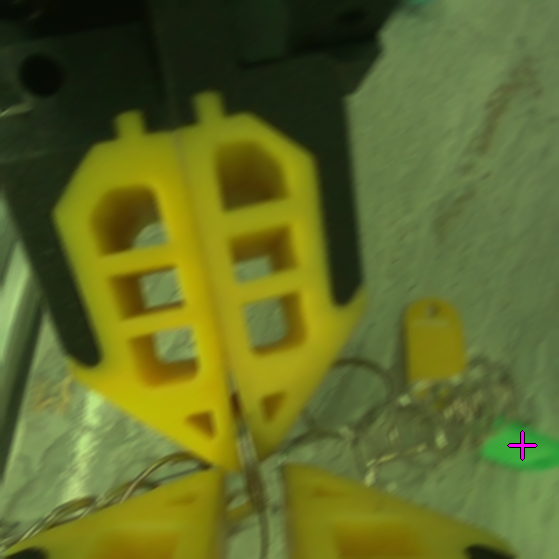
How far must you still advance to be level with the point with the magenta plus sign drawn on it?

73 millimetres.

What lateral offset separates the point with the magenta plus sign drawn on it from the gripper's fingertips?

Right 95 millimetres.

